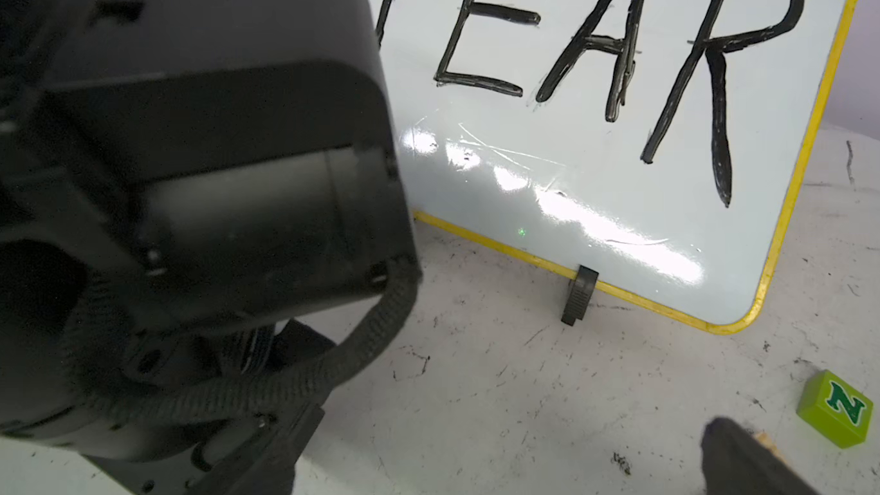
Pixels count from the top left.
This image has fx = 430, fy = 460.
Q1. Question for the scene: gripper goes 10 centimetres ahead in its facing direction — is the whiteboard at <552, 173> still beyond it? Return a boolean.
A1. True

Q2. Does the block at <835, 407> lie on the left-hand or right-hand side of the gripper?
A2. The answer is right.

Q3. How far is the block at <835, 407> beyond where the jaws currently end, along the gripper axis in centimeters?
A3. About 12.3 centimetres along the axis.

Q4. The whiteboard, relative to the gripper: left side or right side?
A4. Right, I think.

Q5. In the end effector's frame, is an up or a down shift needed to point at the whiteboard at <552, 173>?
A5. Shift down.

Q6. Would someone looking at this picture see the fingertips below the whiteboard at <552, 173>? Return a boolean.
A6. True.

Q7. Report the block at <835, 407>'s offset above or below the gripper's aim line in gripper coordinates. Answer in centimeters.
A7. Go 13.7 centimetres down.

